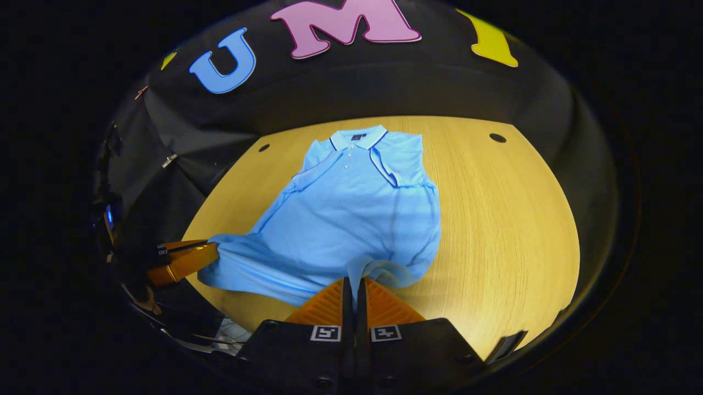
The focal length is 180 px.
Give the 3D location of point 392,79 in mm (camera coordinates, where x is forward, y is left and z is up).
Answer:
(397, -122, 418)

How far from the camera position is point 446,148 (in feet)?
1.256

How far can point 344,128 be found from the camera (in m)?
0.578

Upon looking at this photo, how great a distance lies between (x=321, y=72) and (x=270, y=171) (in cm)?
39.4

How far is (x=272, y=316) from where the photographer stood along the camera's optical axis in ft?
0.703

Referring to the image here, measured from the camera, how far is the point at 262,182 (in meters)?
0.478

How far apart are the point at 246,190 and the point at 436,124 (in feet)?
2.121

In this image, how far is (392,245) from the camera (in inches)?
10.17

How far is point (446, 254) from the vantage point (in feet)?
0.748

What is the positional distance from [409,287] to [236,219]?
44.3 cm

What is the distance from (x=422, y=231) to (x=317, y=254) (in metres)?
0.176

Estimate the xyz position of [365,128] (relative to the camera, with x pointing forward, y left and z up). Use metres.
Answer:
(0.524, -0.043, 0.269)

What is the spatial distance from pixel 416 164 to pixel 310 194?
0.247 meters

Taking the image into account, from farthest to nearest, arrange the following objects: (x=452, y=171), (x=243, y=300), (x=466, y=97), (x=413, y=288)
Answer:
1. (x=466, y=97)
2. (x=452, y=171)
3. (x=243, y=300)
4. (x=413, y=288)

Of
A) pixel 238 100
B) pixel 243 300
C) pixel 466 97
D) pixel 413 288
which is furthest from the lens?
pixel 238 100

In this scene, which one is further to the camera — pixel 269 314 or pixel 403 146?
pixel 403 146

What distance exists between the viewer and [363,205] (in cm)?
32.6

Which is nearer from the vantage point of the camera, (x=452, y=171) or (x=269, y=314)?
(x=269, y=314)

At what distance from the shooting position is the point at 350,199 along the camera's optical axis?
344 millimetres

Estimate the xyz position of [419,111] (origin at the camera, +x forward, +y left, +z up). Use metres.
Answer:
(0.511, -0.237, 0.359)

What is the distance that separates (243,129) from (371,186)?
0.731m

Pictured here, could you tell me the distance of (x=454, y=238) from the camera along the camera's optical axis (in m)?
0.239

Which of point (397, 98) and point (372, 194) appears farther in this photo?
point (397, 98)
